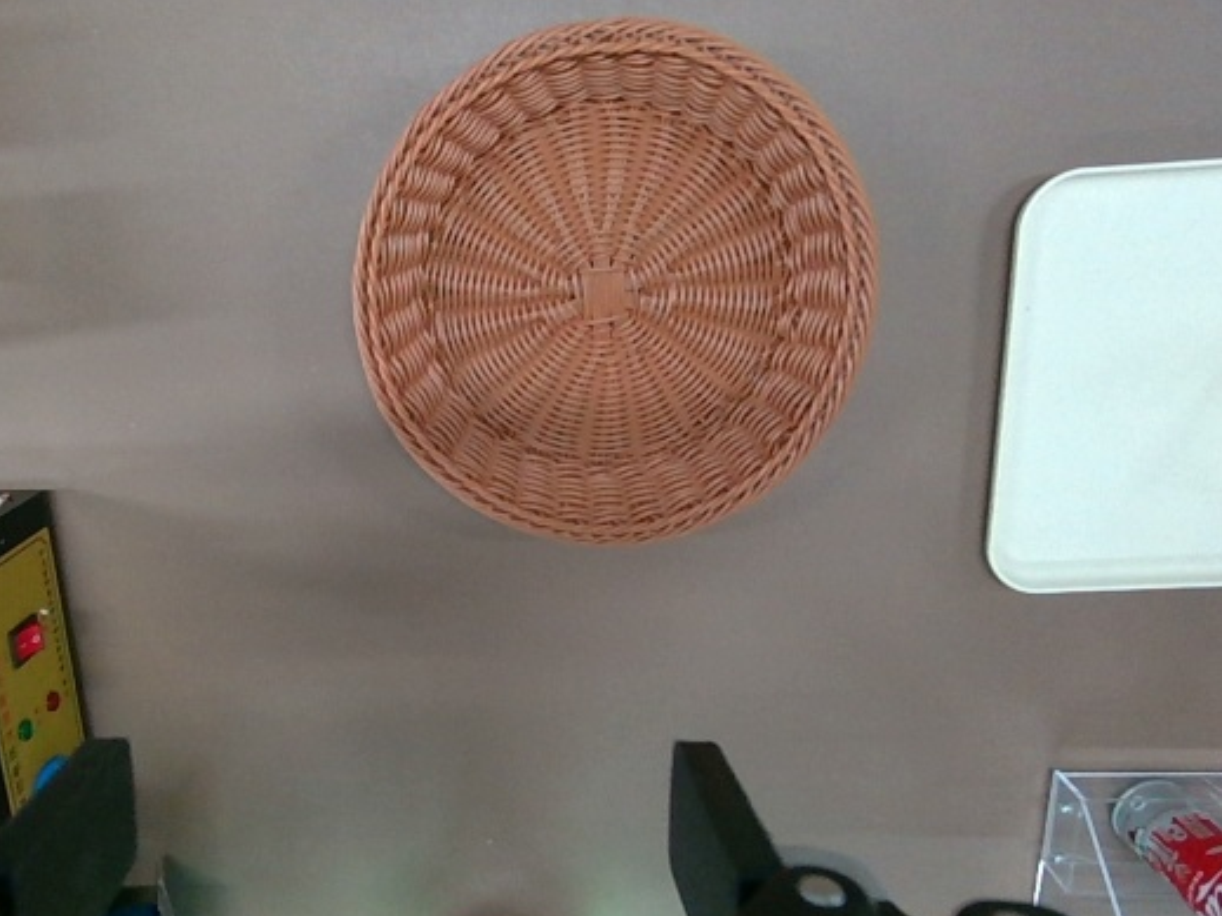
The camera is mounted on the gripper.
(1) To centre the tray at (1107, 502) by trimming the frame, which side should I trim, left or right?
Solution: Left.
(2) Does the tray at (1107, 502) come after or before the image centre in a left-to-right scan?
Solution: After.
